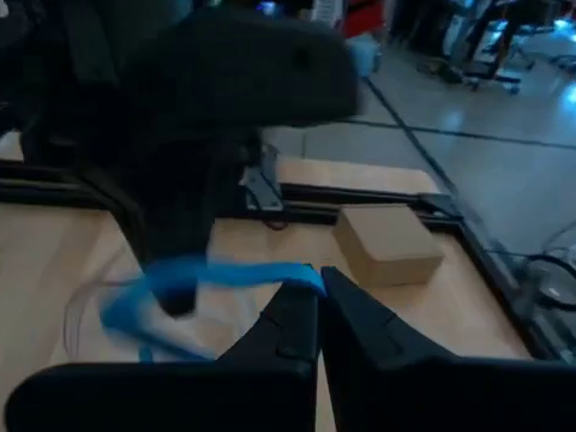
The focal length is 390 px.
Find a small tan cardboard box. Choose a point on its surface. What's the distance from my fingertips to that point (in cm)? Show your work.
Where the fingertips would meet: pixel (314, 284), depth ≈ 10.9 cm
Small tan cardboard box: pixel (390, 251), depth ≈ 48.1 cm
Forward = object depth - fingertip depth = 48.1 - 10.9 = 37.2 cm
Right of the fingertips ≈ 13.0 cm
Down from the fingertips ≈ 2.3 cm
Total distance = √(forward² + right² + down²) = √(37.2² + 13.0² + 2.3²) = 39.5 cm
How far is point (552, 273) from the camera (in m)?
1.807
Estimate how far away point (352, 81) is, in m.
0.121
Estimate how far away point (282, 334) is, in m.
0.068
